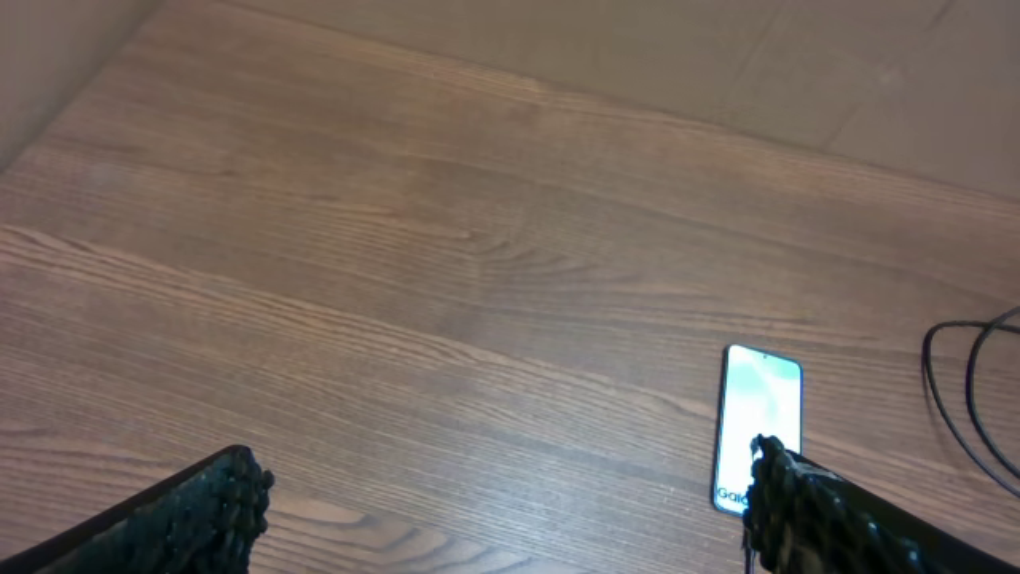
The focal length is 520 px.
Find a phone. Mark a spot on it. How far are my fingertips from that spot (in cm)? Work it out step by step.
Where the fingertips would meet: pixel (505, 471), depth ≈ 9.5 cm
Phone: pixel (762, 375), depth ≈ 49.5 cm
Forward = object depth - fingertip depth = 49.5 - 9.5 = 40.0 cm
Right of the fingertips ≈ 24.3 cm
Down from the fingertips ≈ 5.0 cm
Distance = √(forward² + right² + down²) = √(40.0² + 24.3² + 5.0²) = 47.1 cm
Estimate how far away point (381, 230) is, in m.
0.533
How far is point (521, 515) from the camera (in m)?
0.421
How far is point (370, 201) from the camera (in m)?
0.548
